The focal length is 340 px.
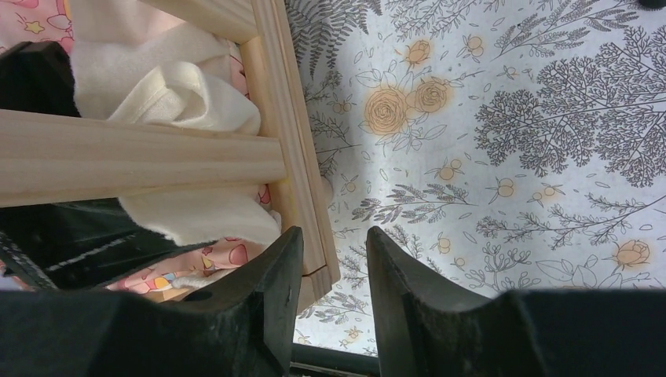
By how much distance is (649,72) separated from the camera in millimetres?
227

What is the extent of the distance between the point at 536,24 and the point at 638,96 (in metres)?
0.086

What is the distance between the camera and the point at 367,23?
30.8cm

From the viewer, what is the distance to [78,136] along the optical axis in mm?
108

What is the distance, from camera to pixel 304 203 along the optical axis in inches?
8.75

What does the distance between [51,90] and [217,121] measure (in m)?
0.107

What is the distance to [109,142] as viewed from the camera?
117 mm

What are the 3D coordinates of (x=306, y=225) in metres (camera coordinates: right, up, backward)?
(-0.019, -0.022, -0.220)

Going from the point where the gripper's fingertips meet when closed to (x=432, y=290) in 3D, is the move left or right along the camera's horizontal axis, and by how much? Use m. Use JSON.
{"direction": "right", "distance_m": 0.023}

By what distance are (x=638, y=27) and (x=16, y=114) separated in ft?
1.101

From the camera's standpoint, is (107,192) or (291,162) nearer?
(107,192)

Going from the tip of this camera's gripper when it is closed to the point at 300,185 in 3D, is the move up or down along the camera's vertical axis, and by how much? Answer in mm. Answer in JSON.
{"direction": "up", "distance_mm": 23}

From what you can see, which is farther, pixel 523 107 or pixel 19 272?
pixel 523 107

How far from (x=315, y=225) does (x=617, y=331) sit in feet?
0.664

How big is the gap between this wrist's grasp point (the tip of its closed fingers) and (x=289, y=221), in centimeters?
7.1

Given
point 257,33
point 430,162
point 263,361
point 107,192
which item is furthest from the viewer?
point 430,162

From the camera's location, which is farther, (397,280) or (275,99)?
(275,99)

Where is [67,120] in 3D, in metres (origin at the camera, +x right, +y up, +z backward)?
(-0.086, 0.023, -0.107)

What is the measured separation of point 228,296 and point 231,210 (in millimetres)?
106

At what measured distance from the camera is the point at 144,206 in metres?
0.133

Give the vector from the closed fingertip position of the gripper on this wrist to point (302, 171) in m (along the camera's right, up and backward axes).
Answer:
(-0.022, 0.032, -0.078)

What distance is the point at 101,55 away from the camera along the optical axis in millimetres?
165

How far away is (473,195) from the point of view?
28.1 cm

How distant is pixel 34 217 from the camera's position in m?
0.157

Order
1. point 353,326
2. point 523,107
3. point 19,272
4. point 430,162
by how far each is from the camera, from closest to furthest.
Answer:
point 19,272
point 523,107
point 430,162
point 353,326

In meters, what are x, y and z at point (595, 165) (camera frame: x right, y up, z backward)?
(0.188, 0.020, -0.243)

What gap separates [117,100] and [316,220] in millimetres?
132
